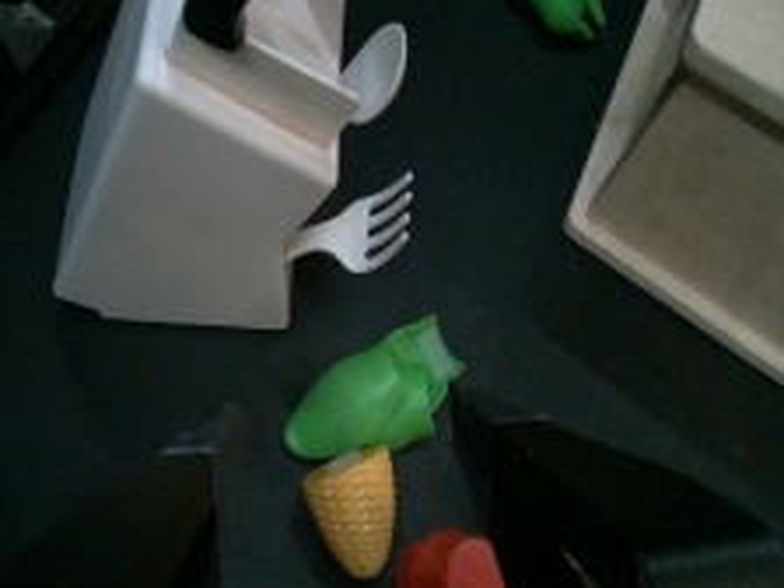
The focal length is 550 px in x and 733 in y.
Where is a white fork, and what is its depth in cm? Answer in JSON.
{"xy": [365, 222], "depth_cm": 20.0}
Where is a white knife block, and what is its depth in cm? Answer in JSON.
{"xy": [187, 110], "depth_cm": 14.9}
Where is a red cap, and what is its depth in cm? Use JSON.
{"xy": [449, 586], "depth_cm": 17.0}
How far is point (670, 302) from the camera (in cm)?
27.4
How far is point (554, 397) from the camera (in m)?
0.263
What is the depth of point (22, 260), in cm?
27.3
